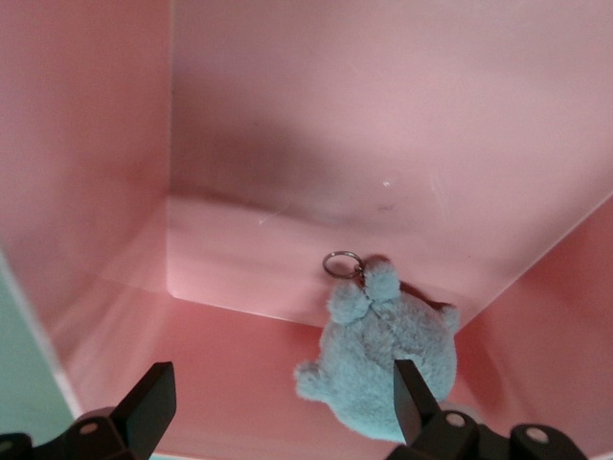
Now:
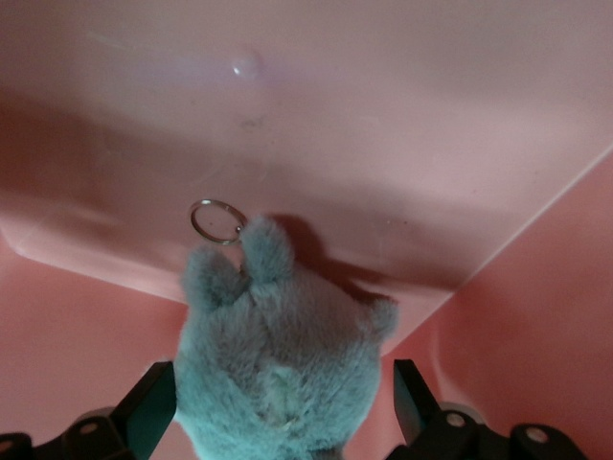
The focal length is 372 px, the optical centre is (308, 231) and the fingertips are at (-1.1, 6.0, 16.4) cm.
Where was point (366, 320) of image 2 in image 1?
[443, 321]
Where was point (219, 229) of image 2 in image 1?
[343, 268]
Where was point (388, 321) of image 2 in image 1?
[453, 320]
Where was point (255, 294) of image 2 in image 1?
[377, 310]
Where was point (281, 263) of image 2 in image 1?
[394, 289]
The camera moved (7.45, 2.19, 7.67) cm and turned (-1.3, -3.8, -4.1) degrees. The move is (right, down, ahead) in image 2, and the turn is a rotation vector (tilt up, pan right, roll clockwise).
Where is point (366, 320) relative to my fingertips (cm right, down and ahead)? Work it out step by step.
Same point in image 1: (443, 321)
Lens distortion: small
Corrected for the turn = (443, 321) rotated by (1.3, 3.8, 4.1) degrees = (464, 325)
Disparity in x = 464 - 366 = 98 px
Pixels from centre = 464 - 308 = 156 px
Depth = (focal length × move right - pixels from centre × move ahead) / disparity = (372 × 7.45 - 156 × 7.67) / 98 = (2771.4 - 1196.52) / 98 = 1574.88 / 98 = 16.1 cm
Right of the camera = (x - centre x) × depth / focal length = (366 - 308) × 16.1 / 372 = 2.5 cm
Down from the camera = (y - centre y) × depth / focal length = (320 - 231) × 16.1 / 372 = 3.9 cm
Offset = (right, down, depth) - fingertips = (2.5, 3.9, 16.1) - (-1.1, 6.0, 16.4) = (3.6, -2.1, -0.3) cm
Would closing now pinch that exact spot? no
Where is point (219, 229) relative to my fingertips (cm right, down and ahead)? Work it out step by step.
Same point in image 1: (343, 268)
Lens distortion: small
Corrected for the turn = (343, 268) rotated by (1.3, 3.8, 4.1) degrees = (366, 263)
Disparity in x = 366 - 219 = 147 px
Pixels from centre = 366 - 308 = 58 px
Depth = (focal length × move right - pixels from centre × move ahead) / disparity = (372 × 7.45 - 58 × 7.67) / 147 = (2771.4 - 444.86) / 147 = 2326.54 / 147 = 15.8 cm
Right of the camera = (x - centre x) × depth / focal length = (219 - 308) × 15.8 / 372 = -3.8 cm
Down from the camera = (y - centre y) × depth / focal length = (229 - 231) × 15.8 / 372 = -0.1 cm
Offset = (right, down, depth) - fingertips = (-3.8, -0.1, 15.8) - (-1.1, 6.0, 16.4) = (-2.7, -6.1, -0.6) cm
Would closing now pinch that exact spot? no
